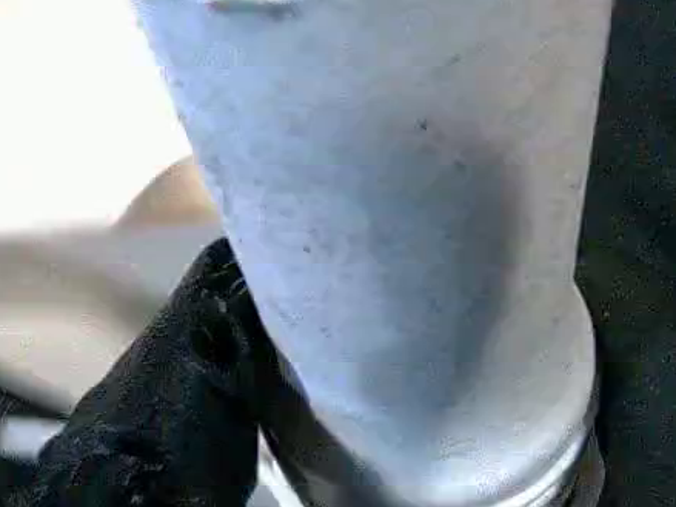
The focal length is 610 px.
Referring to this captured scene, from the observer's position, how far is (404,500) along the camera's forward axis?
0.272 feet

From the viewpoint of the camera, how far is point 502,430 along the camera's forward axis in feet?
0.25

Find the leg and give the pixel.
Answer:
(378,153)

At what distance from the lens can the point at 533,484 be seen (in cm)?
8.1

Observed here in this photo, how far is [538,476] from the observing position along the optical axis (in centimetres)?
8.1
